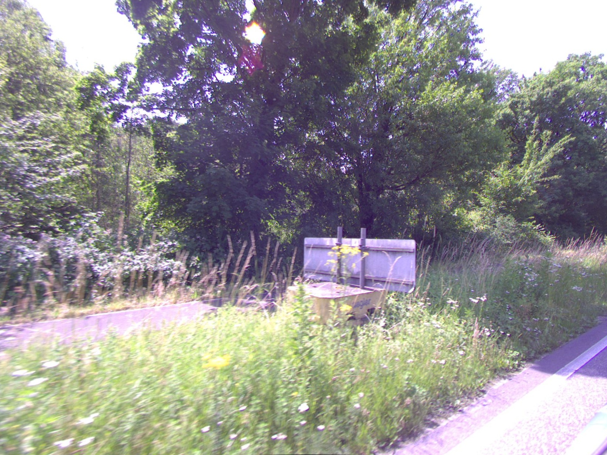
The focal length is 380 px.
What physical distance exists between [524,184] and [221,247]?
20350mm

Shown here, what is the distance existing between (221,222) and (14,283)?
16.2 ft

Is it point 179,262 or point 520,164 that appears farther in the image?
point 520,164

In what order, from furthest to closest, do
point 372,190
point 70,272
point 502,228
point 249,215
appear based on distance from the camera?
point 502,228, point 372,190, point 249,215, point 70,272

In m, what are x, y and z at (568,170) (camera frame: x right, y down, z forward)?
(19.17, -3.98, 26.95)

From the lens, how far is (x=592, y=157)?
105ft

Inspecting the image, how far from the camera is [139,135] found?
11.5 m

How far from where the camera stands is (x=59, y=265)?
7.83 m

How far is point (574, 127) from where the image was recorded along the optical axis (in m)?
27.3

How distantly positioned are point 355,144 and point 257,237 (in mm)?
4650

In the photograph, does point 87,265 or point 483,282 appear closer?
point 483,282

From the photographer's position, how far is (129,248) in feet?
31.7

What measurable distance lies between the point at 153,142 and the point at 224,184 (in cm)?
454

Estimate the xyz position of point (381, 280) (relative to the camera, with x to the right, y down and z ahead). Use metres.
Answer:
(2.33, 1.54, 11.25)

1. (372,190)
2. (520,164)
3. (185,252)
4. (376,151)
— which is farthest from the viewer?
(520,164)

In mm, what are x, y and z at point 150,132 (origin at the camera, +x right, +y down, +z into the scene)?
(-4725, -2828, 11645)

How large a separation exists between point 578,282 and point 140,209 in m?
13.2

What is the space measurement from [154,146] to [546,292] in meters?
11.7

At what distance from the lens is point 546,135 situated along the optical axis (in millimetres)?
27135

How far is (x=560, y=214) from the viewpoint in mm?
26343

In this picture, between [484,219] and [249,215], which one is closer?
[249,215]

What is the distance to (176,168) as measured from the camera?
38.1 ft

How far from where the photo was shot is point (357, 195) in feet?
55.1
